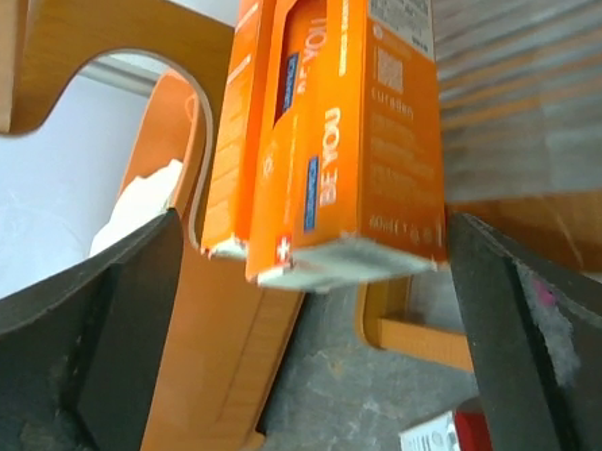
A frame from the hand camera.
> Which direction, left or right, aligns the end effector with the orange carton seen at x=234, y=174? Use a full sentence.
To reach the orange carton seen at x=234, y=174, the hand has to go left.
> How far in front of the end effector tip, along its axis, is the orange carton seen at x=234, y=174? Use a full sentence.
The along-axis distance from the fingertips to the orange carton seen at x=234, y=174 works out to 5.3 centimetres.
